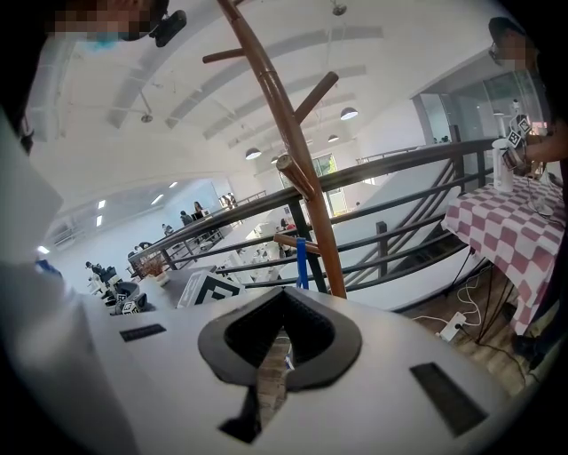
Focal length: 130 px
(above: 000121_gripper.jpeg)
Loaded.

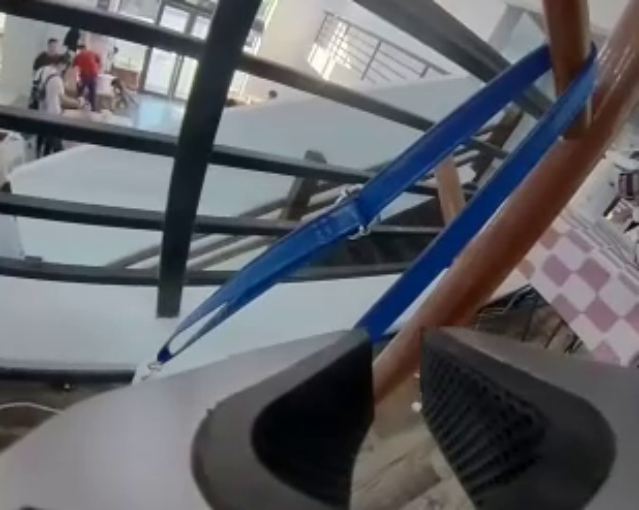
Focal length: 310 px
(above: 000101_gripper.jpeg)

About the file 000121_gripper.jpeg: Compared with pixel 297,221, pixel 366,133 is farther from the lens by eleven feet.
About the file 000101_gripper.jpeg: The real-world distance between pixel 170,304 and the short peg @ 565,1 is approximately three feet.
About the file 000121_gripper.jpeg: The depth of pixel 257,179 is twenty feet.
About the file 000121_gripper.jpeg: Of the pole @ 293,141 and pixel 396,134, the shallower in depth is the pole @ 293,141.
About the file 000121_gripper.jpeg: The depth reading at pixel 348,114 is nine feet.
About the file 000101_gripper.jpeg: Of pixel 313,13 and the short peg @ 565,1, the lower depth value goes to the short peg @ 565,1.
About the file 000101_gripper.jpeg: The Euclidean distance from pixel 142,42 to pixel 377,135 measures seven feet.
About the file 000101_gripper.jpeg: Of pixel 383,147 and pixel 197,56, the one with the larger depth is pixel 383,147.
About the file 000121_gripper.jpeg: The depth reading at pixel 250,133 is fourteen feet.
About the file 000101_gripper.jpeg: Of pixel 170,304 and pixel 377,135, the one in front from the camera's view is pixel 170,304.
